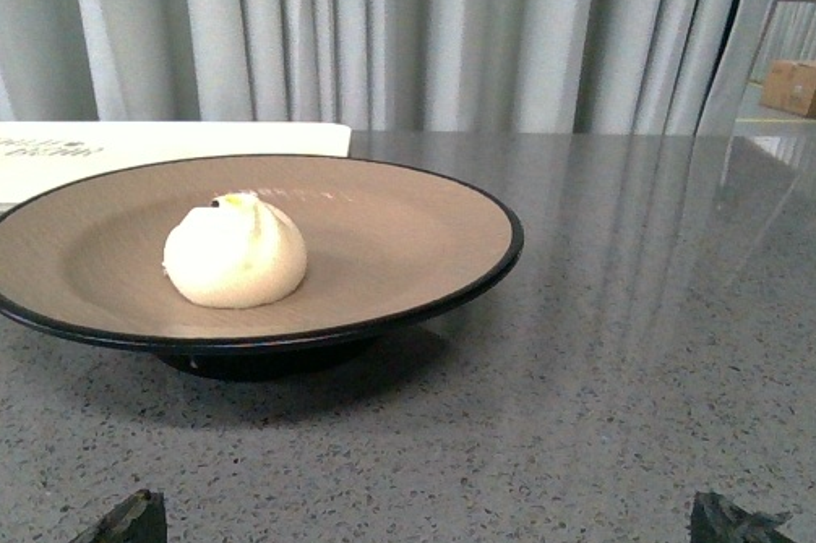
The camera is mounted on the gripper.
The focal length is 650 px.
(1) Does the bun located at column 234, row 252 measure less than 2.6cm from side to side? Reply YES or NO.
Solution: NO
(2) please estimate depth for the plate located at column 393, row 227
Solution: ~32.4cm
(3) In the actual world, the tray located at column 86, row 156 is how far from the plate located at column 393, row 227?
Solution: ~37.4cm
